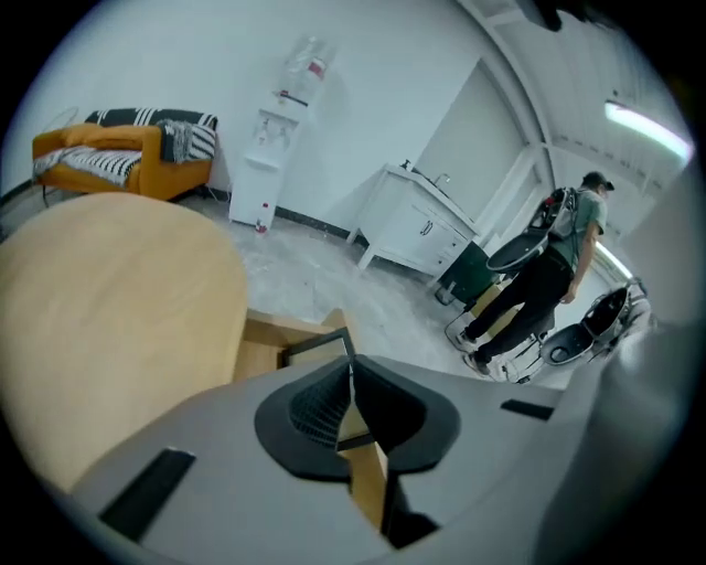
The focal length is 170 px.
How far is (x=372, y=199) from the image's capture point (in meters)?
1.35

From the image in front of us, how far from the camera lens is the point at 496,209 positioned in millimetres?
1863

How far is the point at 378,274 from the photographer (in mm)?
1382

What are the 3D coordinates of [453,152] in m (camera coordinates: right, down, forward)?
(1.099, -1.361, 1.366)

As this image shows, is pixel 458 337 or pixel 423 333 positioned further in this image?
pixel 458 337

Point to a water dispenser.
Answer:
(269, 153)

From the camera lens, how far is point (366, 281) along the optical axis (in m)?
1.20

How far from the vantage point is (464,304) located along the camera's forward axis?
6.444ft

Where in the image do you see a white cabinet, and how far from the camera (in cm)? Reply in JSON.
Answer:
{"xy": [415, 227], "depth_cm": 118.5}

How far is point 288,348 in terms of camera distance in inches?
9.88

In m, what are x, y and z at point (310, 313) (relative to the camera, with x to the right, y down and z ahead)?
(-0.191, 0.162, 0.748)

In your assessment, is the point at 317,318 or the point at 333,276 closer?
the point at 317,318

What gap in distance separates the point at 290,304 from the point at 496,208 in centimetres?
289.0

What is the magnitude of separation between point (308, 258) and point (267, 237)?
31.3 centimetres

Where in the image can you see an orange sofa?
[111, 149]

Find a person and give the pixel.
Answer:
(546, 276)

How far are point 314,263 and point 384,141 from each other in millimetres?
1119

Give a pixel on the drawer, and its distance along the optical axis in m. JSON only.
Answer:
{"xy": [295, 349], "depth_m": 0.245}

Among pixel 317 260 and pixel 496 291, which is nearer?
pixel 317 260

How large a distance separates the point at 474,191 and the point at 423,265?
4.685 ft

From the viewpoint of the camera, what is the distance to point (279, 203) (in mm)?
1238

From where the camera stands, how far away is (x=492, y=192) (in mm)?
1786
